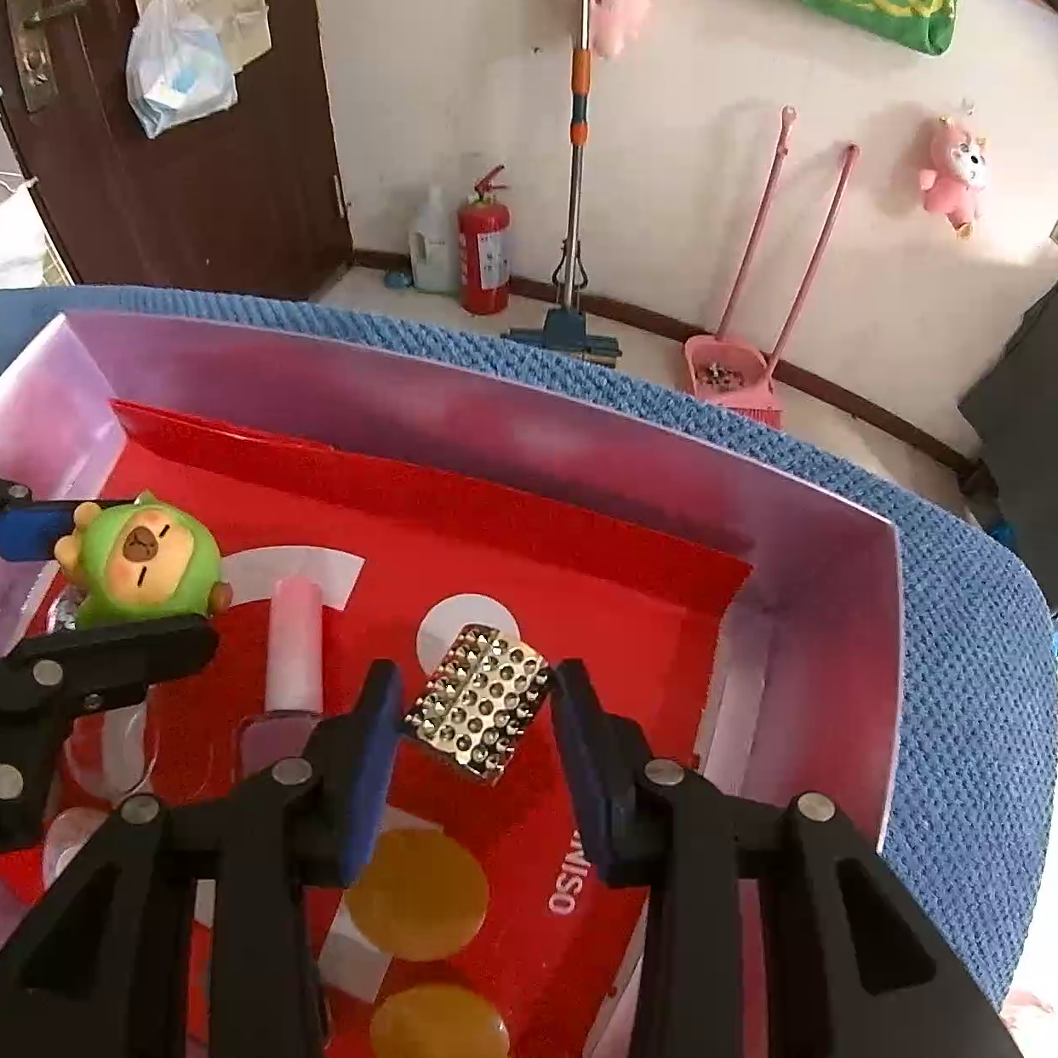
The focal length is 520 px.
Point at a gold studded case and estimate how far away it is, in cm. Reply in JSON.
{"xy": [475, 710], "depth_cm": 10.8}
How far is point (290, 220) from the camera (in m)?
1.071
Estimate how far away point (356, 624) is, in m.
0.167
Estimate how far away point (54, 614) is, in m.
0.145
